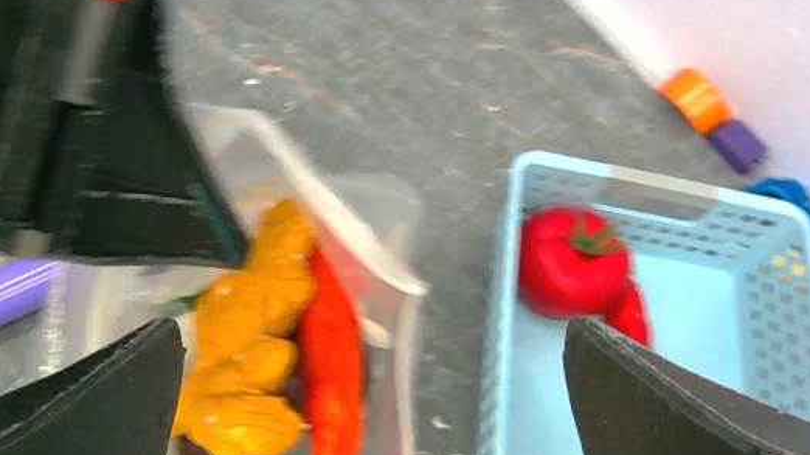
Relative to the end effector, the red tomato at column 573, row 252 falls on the right.
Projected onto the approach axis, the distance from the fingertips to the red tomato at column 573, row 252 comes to 199 millimetres.
